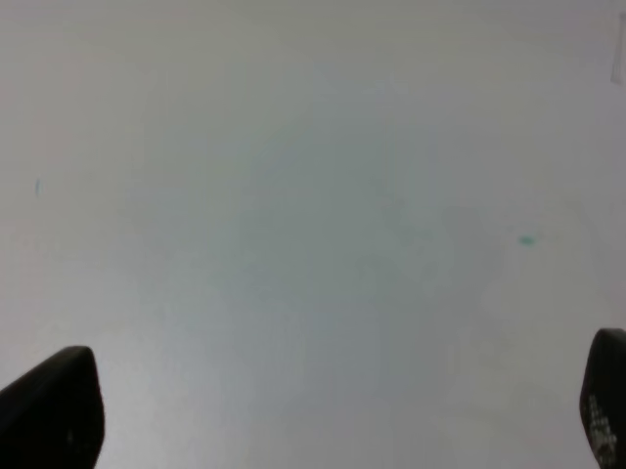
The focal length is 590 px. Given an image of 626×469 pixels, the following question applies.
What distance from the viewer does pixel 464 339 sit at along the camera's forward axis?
0.33 metres

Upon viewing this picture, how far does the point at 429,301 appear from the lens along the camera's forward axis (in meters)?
0.34

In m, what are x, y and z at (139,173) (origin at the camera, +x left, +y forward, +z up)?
(0.110, 0.368, 0.039)

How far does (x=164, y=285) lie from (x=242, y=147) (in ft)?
0.34

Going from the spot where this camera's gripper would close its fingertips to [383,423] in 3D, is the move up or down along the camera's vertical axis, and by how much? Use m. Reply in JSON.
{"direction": "down", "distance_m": 0.065}

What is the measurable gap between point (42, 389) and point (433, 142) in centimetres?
32.5

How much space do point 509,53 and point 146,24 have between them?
260mm

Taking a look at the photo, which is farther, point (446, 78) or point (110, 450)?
point (446, 78)

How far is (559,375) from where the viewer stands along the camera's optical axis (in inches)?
12.53

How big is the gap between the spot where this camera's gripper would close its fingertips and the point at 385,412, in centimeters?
19.5

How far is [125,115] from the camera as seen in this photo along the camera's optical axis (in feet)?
1.27

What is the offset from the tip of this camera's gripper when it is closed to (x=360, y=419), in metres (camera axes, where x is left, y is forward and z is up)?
(-0.018, 0.180, -0.063)

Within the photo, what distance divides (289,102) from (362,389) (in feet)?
0.65

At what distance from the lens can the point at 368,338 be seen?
1.065ft

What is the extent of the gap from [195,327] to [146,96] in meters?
0.17

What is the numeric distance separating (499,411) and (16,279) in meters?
0.27

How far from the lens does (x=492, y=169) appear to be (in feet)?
1.25

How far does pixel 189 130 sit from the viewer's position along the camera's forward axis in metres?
0.39

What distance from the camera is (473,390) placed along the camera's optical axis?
31.3cm

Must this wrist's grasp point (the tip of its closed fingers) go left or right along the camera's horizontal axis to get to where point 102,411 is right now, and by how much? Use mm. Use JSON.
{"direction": "left", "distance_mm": 49}

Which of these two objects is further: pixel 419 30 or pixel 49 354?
pixel 419 30

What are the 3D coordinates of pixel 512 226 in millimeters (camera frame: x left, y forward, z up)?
(-118, 361, 7)

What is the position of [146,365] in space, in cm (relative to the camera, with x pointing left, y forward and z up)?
(9.0, 31.2, -6.7)

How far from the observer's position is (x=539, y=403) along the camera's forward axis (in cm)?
31.1
